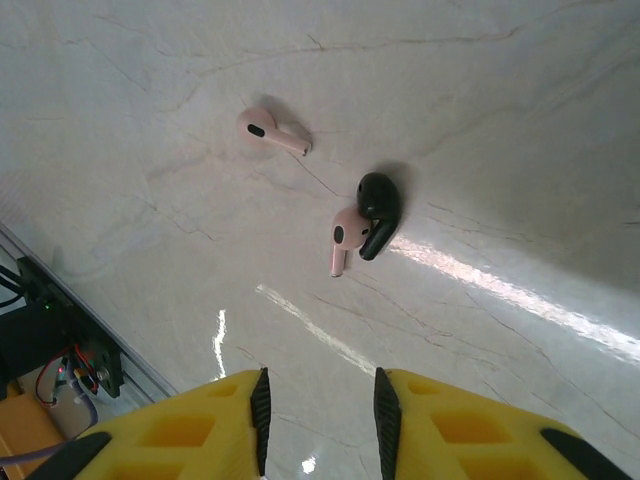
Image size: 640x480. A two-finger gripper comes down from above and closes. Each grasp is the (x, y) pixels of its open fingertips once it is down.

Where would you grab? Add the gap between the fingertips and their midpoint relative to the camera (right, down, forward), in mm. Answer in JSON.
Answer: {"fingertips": [[269, 169], [282, 88]], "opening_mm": 33, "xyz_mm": [-15, -43, 153]}

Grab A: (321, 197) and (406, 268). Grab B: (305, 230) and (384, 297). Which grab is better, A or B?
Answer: A

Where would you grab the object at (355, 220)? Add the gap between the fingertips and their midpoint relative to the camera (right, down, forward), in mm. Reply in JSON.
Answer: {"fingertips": [[330, 237], [425, 187]], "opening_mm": 44, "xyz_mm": [20, -9, 137]}

